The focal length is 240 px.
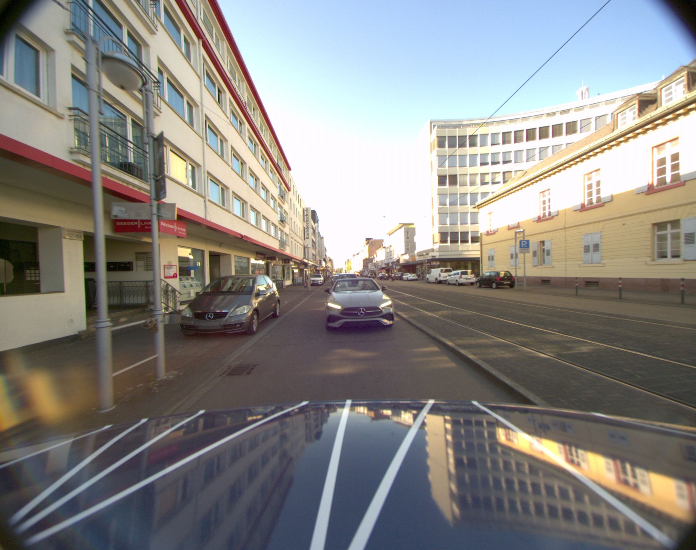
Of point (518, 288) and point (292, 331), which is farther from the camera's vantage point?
point (518, 288)

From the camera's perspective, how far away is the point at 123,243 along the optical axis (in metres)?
7.43

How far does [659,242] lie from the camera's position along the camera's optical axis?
13.2 metres

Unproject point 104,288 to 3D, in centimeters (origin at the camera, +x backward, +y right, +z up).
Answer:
(-853, -854, -38)

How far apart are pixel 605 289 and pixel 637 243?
3.08 metres

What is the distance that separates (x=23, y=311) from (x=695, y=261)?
933 inches

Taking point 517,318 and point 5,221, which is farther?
point 517,318

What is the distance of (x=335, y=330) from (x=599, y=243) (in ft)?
63.4

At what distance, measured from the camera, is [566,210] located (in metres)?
17.8

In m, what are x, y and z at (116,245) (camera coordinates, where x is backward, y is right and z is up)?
(-8.50, -8.08, 1.11)

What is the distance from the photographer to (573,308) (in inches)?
383

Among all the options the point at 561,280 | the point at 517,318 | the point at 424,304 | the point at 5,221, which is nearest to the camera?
the point at 5,221

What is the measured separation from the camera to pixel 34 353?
16.6 feet

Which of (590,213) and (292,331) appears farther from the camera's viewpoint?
(590,213)

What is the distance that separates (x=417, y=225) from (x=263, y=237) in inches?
1468

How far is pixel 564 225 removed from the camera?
18.0 m

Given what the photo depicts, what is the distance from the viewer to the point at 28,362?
4.86 meters

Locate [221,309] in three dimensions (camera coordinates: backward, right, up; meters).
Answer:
(-5.91, -3.09, -0.77)

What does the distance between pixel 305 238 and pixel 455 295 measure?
37.0 m

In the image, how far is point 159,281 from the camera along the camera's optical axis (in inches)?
341

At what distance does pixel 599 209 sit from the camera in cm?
1552

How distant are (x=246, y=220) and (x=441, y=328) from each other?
1563 cm

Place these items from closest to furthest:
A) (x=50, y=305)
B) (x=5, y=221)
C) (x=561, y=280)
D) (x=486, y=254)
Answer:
(x=5, y=221) < (x=50, y=305) < (x=561, y=280) < (x=486, y=254)
